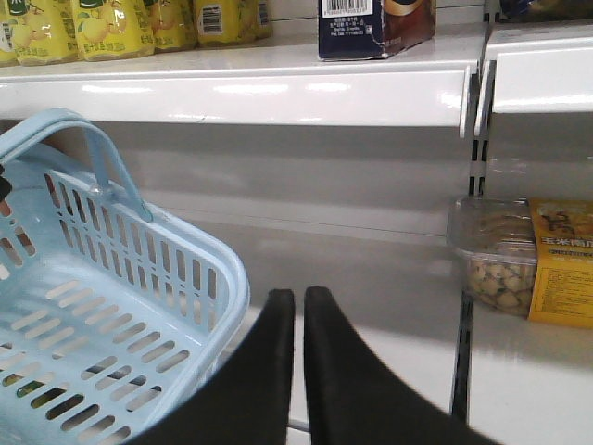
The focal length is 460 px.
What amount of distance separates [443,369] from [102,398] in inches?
12.63

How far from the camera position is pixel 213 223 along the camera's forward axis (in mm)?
798

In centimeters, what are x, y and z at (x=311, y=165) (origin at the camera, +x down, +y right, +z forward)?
(-6.6, 2.2, 68.0)

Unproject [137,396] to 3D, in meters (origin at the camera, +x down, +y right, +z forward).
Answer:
(0.170, -0.145, 0.418)

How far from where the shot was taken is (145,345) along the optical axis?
467 mm

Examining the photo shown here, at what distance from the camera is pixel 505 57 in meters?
0.215

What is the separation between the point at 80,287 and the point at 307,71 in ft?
1.181

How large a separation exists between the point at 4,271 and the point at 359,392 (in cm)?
51.5

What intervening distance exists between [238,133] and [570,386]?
0.525 m

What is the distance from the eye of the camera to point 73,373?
431 mm

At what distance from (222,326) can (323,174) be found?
0.388 metres

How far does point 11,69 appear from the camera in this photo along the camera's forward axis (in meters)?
0.442

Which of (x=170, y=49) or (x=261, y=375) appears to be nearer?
(x=261, y=375)

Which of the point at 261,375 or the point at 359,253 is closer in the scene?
the point at 261,375

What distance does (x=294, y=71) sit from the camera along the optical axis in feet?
0.889

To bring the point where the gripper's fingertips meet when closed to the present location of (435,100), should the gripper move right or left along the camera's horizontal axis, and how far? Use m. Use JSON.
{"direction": "right", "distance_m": 0.072}

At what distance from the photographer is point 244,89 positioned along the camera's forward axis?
280mm

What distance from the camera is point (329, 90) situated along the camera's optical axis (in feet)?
0.851

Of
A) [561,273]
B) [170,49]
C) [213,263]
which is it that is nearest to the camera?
[213,263]

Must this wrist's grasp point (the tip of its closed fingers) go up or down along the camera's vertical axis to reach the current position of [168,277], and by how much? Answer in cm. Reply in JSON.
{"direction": "down", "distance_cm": 3.6}

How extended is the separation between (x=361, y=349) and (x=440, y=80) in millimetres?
188

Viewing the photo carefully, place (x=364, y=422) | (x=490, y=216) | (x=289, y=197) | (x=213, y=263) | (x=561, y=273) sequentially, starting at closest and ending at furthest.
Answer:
(x=364, y=422) → (x=213, y=263) → (x=561, y=273) → (x=490, y=216) → (x=289, y=197)

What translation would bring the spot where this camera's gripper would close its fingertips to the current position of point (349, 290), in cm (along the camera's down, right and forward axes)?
(7.3, 6.7, 46.2)

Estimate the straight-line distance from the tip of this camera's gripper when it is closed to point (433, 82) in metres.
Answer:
0.168

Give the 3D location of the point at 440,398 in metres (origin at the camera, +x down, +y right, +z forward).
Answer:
(0.172, 0.131, 0.419)

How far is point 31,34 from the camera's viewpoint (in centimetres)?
43.8

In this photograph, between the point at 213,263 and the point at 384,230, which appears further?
the point at 384,230
